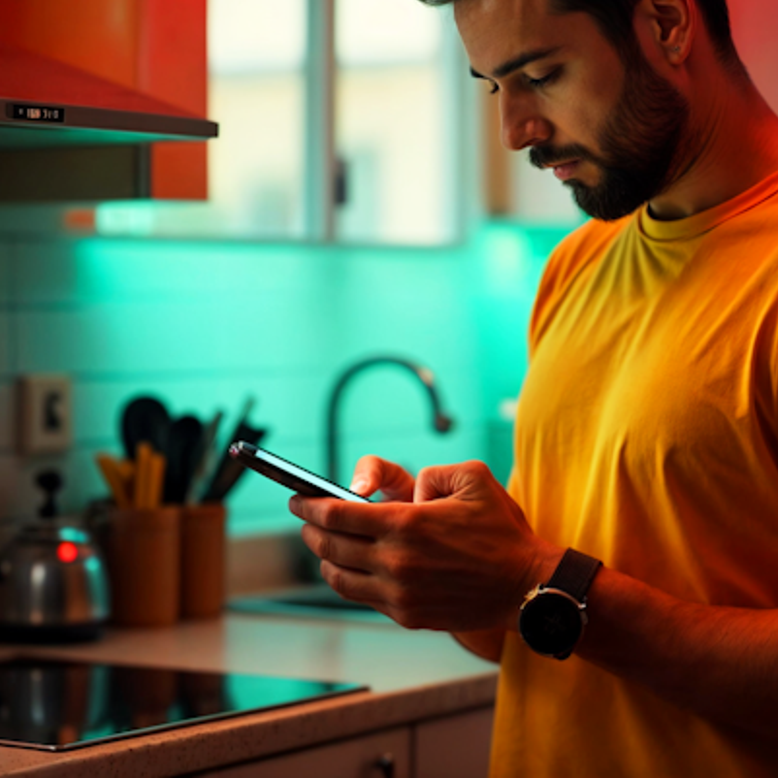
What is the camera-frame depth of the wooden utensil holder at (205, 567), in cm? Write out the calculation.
Opposite edges: (202, 504), (202, 618)
Real span across the line of sight ~ 16.7 cm
Span in pixels = 618 - 504 = 114 px
Focal length ~ 1420 px
Distance from the camera = focal length * real span / span in pixels = 1420 * 16.7 / 114 = 208.0 cm
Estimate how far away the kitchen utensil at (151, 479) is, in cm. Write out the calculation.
Opposite edges: (148, 443), (145, 508)
Real span across the line of sight ~ 9.5 cm
Span in pixels = sqrt((148 - 145)**2 + (508 - 443)**2) = 65 px
Distance from the camera = focal length * real span / span in pixels = 1420 * 9.5 / 65 = 207.5 cm
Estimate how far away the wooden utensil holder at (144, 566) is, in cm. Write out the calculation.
Opposite edges: (144, 509), (144, 626)
Real span across the line of sight ~ 16.6 cm
Span in pixels = 626 - 509 = 117 px
Distance from the camera = focal length * real span / span in pixels = 1420 * 16.6 / 117 = 201.5 cm
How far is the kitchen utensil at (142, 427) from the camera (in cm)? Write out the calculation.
Opposite edges: (134, 398), (134, 457)
Real span across the line of sight ~ 8.8 cm
Span in pixels = 457 - 398 = 59 px
Distance from the camera = focal length * real span / span in pixels = 1420 * 8.8 / 59 = 211.8 cm
